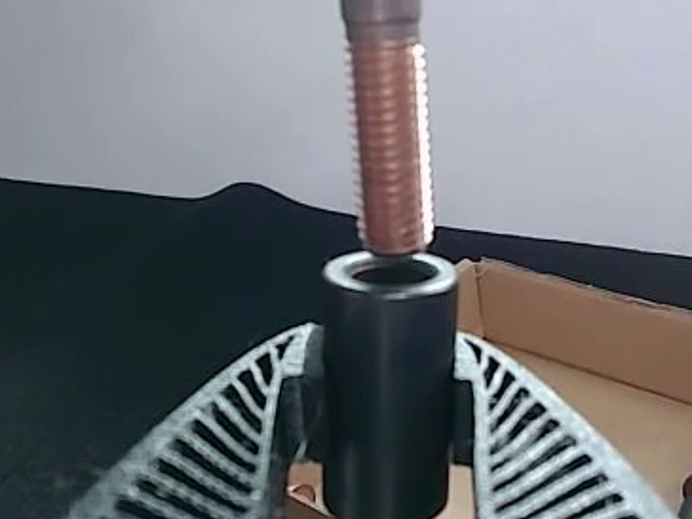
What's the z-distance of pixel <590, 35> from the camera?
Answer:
42.3 centimeters
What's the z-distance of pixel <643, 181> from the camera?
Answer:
44.8 centimeters
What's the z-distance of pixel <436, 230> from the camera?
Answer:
50.7 centimeters
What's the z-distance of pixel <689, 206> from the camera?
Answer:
44.4 centimeters
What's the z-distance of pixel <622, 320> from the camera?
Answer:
34.8 centimeters
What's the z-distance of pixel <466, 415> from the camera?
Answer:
12.3 centimeters
